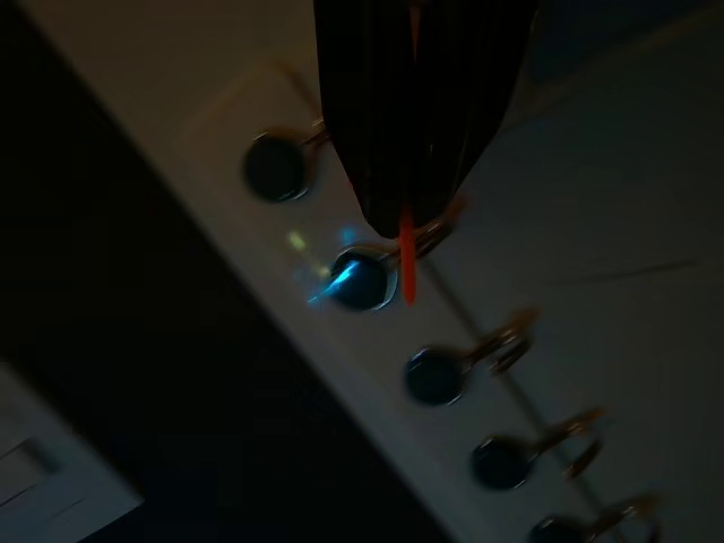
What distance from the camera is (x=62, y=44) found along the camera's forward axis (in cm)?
16.6

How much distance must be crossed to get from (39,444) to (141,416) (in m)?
0.058

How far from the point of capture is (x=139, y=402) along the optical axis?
213 millimetres

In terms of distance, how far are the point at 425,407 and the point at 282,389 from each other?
64 mm

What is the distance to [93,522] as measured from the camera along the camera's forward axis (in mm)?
235

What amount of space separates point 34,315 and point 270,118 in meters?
0.146

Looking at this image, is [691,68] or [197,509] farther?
[197,509]

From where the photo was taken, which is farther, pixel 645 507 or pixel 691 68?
pixel 645 507

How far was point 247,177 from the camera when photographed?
0.165m

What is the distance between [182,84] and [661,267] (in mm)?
188

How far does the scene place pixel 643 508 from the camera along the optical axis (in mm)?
193

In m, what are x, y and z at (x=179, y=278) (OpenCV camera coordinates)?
(-0.079, -0.001, 0.191)

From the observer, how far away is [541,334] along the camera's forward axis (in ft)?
0.576

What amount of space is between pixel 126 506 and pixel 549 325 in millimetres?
227

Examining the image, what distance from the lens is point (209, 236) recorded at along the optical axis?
0.601ft

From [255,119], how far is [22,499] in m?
0.233

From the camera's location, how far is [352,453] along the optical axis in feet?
0.680

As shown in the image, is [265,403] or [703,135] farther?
[265,403]

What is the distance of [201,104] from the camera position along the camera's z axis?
166 mm

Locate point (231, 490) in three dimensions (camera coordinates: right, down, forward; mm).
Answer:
(-66, 105, 223)

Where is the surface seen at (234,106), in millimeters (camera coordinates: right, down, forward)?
(-47, -64, 164)
